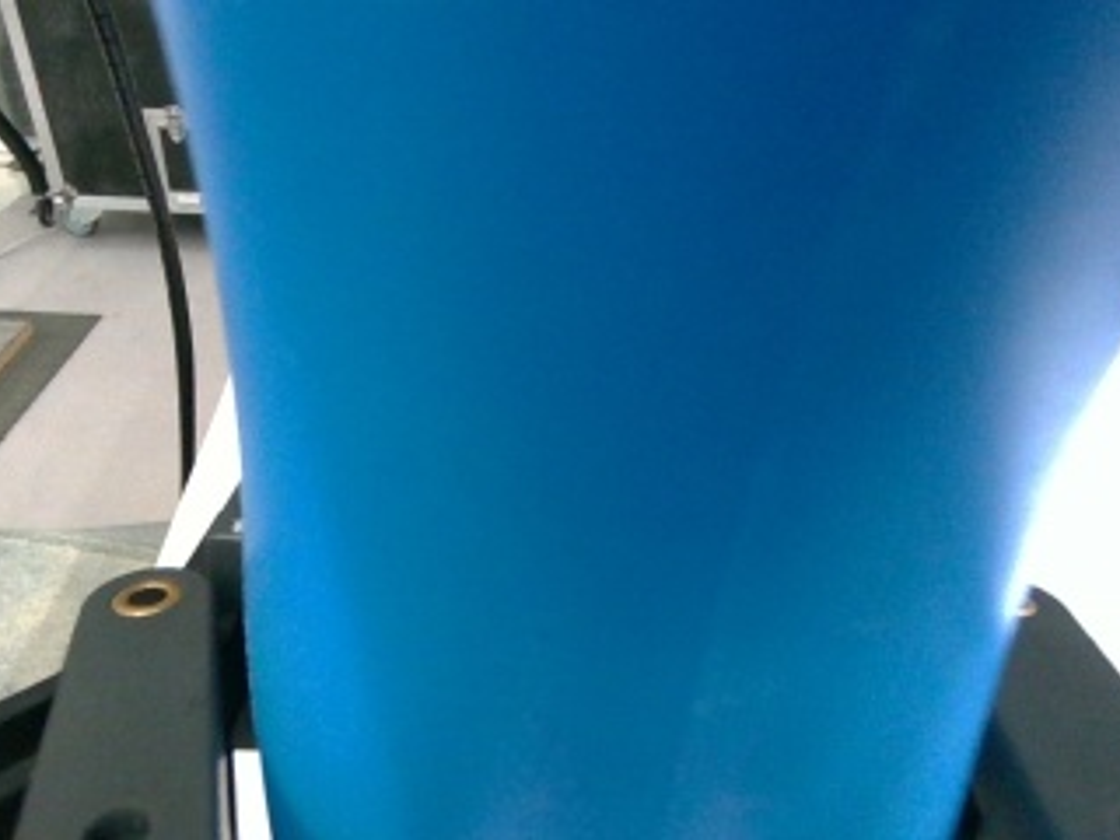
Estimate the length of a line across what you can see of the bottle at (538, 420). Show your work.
Physical size ≈ 6.0 cm
Edges: (243, 420), (1072, 420)
Size in the image = 1072 − 243 = 829 px
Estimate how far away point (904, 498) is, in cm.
5.0
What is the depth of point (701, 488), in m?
0.048
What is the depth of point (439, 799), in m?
0.064
